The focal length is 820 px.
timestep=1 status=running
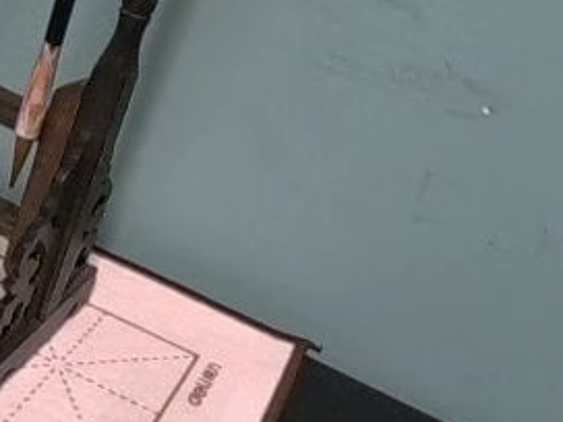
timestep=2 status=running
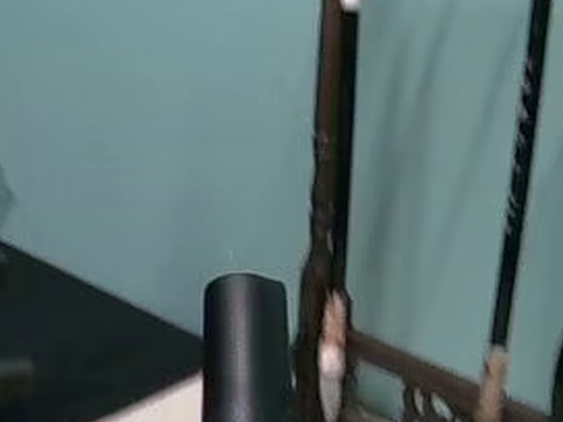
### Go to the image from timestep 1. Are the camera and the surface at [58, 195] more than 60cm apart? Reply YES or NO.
NO.

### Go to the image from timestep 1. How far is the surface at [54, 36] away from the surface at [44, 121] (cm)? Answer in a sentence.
I'd say 3.5cm.

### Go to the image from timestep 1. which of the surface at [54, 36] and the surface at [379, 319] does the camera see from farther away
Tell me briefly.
The surface at [379, 319].

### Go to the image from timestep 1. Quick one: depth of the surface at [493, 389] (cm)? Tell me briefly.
About 42.9cm from the camera.

